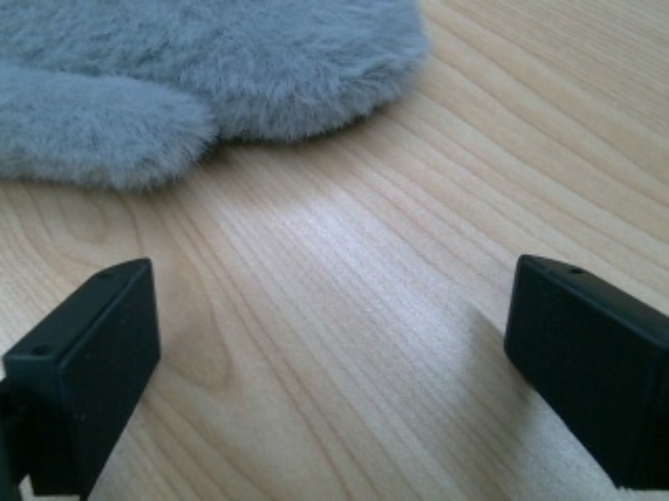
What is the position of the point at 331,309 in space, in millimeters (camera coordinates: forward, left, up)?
(108, 1, -14)

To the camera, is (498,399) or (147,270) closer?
(147,270)

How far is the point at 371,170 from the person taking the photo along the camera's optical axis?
12.9 cm

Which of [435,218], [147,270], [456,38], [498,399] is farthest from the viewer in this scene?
[456,38]

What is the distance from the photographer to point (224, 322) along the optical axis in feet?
0.342

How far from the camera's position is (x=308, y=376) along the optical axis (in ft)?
0.329

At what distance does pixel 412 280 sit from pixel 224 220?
1.98 inches

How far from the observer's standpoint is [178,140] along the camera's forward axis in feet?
0.336

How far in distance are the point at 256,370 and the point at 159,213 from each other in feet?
0.162

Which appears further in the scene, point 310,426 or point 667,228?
point 667,228

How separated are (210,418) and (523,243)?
0.088m

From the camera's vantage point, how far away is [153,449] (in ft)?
0.296

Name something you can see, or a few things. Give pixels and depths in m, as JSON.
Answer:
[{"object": "fuzzy mitten", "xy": [162, 63], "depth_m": 0.109}]

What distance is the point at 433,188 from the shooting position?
12.7cm

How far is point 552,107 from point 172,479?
146mm

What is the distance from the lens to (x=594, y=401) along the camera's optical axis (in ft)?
0.236

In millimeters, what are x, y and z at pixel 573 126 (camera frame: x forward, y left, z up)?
(143, -71, 37)

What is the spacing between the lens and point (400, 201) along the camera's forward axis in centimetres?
12.5
